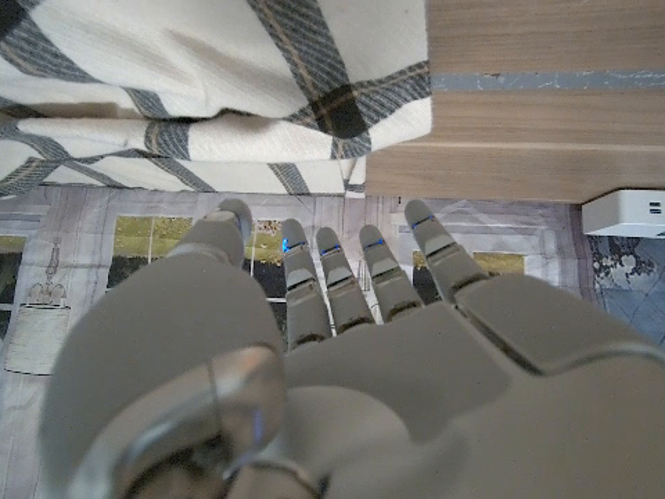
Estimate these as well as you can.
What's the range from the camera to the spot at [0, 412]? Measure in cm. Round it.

52 centimetres.

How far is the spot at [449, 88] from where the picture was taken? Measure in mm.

257 millimetres.

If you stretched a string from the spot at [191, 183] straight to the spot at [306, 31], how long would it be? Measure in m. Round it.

0.36 metres.

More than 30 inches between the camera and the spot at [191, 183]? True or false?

False.

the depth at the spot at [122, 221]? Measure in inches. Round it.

22 inches.

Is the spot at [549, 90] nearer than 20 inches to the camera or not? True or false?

True.

